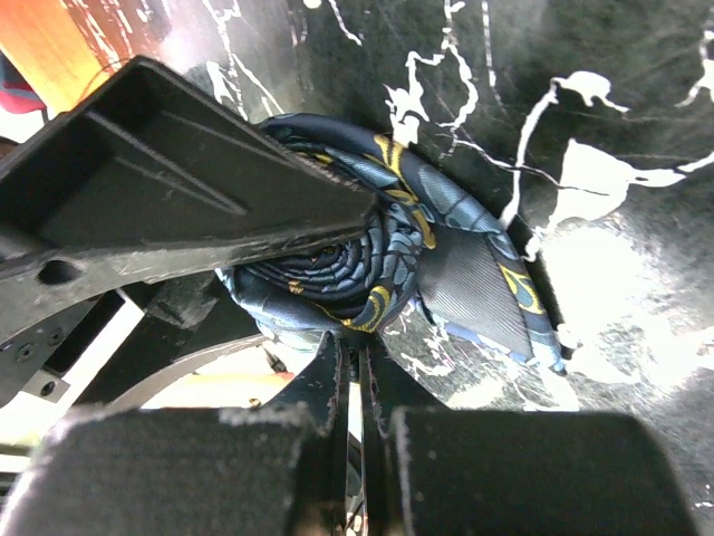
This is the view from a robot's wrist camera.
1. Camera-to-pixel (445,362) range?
21.1 cm
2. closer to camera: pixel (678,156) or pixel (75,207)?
pixel (678,156)
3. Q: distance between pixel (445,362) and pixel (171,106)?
15.8 cm
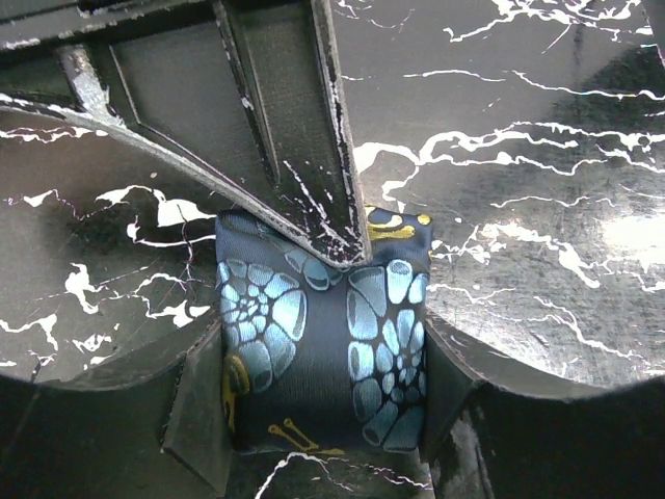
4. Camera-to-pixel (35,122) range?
19.2 cm
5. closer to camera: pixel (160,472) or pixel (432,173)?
pixel (160,472)
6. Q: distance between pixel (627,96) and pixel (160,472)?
26.7 cm
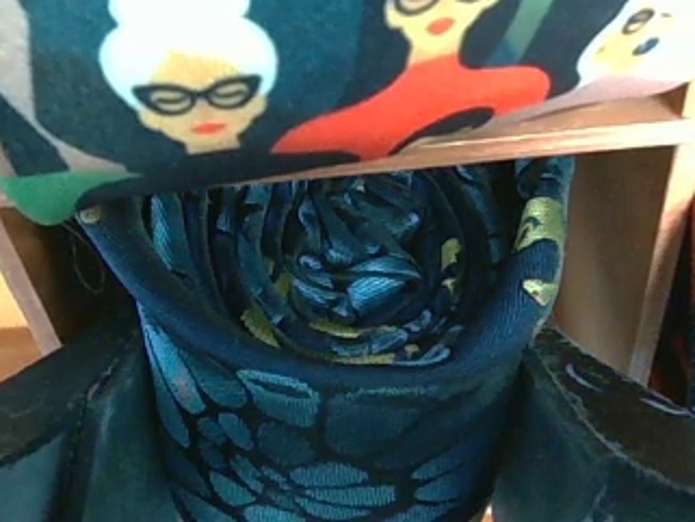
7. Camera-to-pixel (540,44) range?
6.5 cm
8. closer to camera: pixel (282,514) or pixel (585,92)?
pixel (585,92)
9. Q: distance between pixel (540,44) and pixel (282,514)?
6.6 cm
